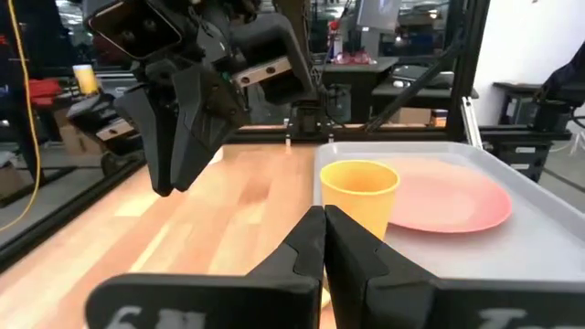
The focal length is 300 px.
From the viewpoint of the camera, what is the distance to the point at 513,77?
3.077 m

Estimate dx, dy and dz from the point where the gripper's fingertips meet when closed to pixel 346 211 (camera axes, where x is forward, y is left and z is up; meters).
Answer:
(0.170, -0.039, -0.023)

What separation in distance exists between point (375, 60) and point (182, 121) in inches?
46.99

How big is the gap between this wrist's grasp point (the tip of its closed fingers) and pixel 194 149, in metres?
0.105

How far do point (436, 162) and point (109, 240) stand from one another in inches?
21.48

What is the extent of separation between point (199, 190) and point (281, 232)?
0.194m

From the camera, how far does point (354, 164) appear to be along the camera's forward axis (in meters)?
0.330

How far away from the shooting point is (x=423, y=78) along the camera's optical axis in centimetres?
71.1

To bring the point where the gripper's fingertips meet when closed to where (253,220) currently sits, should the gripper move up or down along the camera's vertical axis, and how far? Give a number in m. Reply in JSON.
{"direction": "down", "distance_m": 0.057}

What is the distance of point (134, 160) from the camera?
2.002ft

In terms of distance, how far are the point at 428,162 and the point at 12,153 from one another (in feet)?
10.195

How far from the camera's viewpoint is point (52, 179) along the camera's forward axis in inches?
93.41

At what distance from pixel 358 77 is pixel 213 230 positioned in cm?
86.7

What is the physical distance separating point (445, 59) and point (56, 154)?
3.445 meters

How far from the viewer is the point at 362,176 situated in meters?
0.329

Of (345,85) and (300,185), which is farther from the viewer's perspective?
(345,85)

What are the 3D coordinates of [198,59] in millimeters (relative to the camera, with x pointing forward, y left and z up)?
(207, 68, 75)

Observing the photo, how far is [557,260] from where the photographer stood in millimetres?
329

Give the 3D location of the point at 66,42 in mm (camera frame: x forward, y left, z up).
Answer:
(2754, 2155, 1175)

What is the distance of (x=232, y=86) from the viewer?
209 millimetres

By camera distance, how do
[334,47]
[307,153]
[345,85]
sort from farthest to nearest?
1. [334,47]
2. [345,85]
3. [307,153]

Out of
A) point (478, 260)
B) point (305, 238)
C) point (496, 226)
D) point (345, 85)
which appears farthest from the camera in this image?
point (345, 85)

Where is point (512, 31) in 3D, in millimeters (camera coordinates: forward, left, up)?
(2936, -2179, 1363)

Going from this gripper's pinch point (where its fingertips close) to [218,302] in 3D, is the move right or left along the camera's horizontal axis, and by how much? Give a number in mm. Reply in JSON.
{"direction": "left", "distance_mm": 19}

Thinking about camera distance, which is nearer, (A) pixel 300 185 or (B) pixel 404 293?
(B) pixel 404 293

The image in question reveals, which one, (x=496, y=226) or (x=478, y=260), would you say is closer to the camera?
(x=478, y=260)

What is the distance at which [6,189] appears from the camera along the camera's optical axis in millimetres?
2099
